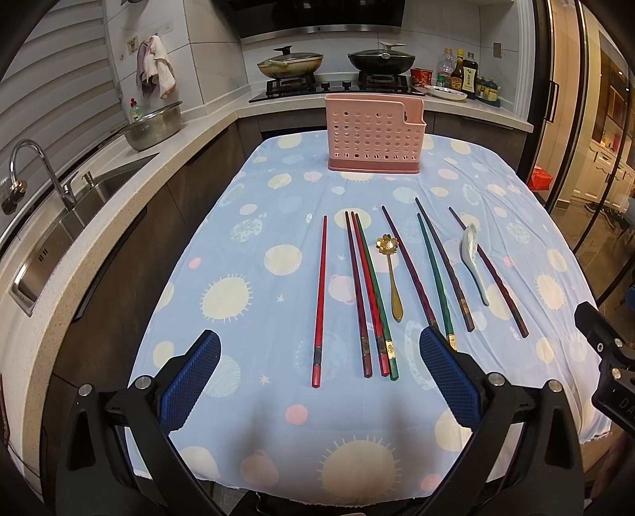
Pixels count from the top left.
How far into the scene is the pink utensil holder at pixel (373, 133), counting from the camera? (Unit: centimeters) A rough figure will do. Number only.
Answer:
39
In three-dimensional space, how far apart are pixel (466, 261) and pixel (443, 93)? (Unit: centimeters) A rough figure will do. Number only.
Answer:
89
Tell me the distance from the viewpoint to the gold spoon at pixel (391, 274). (Unit: centimeters) A rough figure will do. Number only.
Answer:
28
Pixel (276, 144) or pixel (119, 339): which one is nearer the camera?
Answer:
pixel (119, 339)
At what distance from the camera does pixel (443, 93) appear? (Unit: centimeters) A rough figure will do. Number only.
Answer:
75
